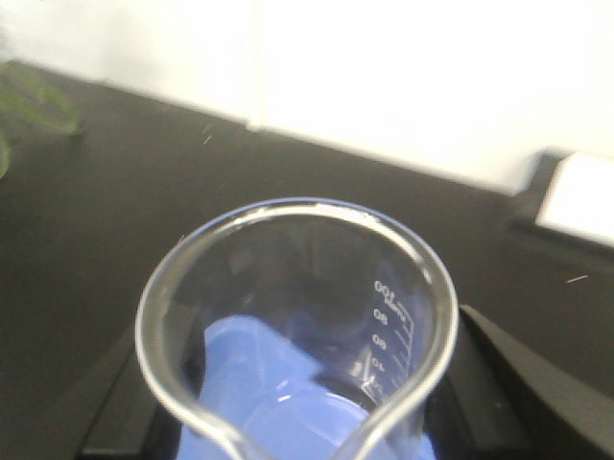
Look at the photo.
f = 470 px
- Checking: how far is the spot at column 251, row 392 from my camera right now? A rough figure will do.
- Approximately 0.12 m.
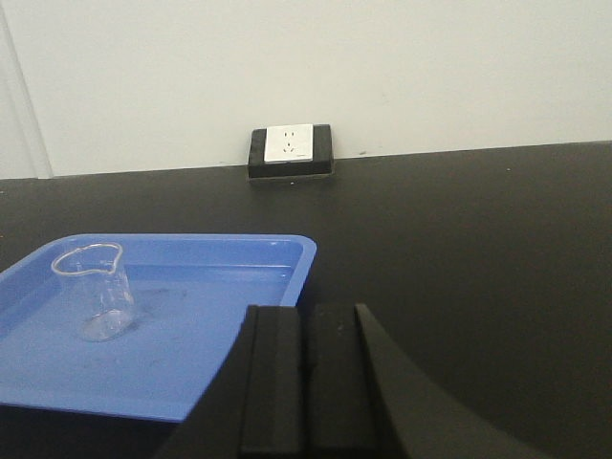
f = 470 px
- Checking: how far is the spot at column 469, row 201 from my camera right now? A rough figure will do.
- Approximately 0.64 m.
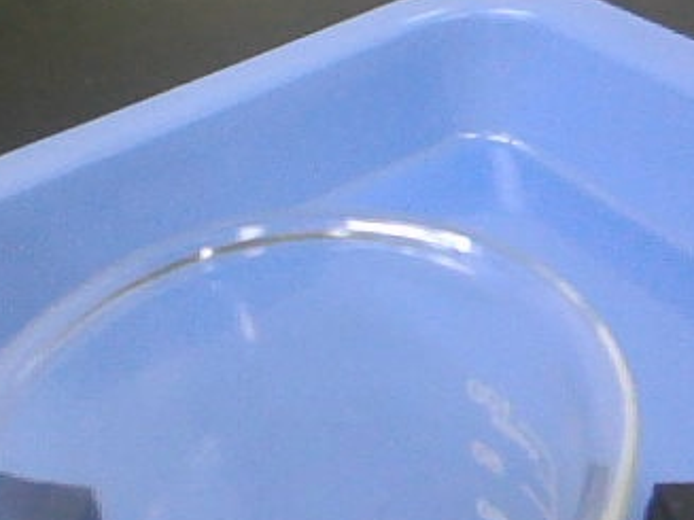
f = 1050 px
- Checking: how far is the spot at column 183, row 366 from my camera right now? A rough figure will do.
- Approximately 0.13 m.
